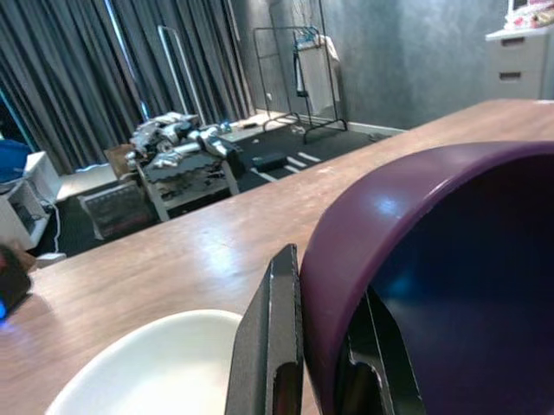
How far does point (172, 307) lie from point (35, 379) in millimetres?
130

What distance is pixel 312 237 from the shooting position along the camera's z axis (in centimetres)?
8.6

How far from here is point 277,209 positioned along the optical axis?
530 mm

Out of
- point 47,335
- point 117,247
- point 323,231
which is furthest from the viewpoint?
point 117,247

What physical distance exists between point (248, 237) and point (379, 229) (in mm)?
413

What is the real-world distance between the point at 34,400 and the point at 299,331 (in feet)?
1.12

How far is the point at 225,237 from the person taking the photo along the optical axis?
0.48 metres

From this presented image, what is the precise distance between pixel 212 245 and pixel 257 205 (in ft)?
0.38

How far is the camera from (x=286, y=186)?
0.60 m

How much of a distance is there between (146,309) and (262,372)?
0.36 m

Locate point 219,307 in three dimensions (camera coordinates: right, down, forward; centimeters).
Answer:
(-6.1, 10.1, 35.4)

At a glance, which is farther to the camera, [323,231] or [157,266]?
[157,266]

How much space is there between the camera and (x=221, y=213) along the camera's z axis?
558mm

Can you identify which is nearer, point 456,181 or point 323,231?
point 456,181

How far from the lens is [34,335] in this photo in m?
0.38

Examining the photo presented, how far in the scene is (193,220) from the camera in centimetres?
55.7

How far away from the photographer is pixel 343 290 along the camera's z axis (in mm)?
62

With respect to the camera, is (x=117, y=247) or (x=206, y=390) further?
(x=117, y=247)

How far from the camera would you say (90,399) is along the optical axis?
23.4 cm

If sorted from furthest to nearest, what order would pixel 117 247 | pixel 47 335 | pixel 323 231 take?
pixel 117 247 → pixel 47 335 → pixel 323 231

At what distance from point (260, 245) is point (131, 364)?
220 mm

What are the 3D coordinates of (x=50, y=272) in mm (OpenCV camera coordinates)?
(-325, 94, 497)

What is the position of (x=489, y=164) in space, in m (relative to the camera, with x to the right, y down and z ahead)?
(0.035, -0.007, 0.059)
